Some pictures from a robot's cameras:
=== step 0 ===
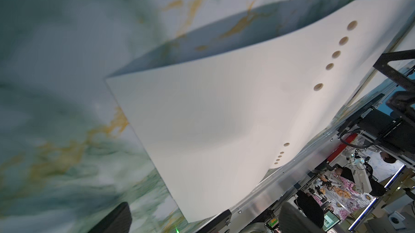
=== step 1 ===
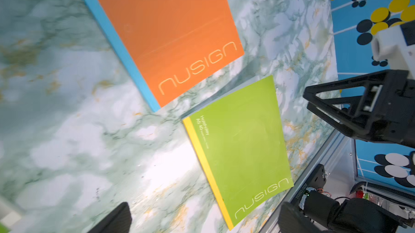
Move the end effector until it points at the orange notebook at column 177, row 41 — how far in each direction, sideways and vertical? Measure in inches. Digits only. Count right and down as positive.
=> (-1.1, -3.4)
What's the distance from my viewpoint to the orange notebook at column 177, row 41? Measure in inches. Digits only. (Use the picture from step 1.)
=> 7.2
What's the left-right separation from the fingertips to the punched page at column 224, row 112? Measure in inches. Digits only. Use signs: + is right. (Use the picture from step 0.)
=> 0.6
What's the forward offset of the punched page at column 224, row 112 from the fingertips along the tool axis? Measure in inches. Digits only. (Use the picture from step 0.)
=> 1.0
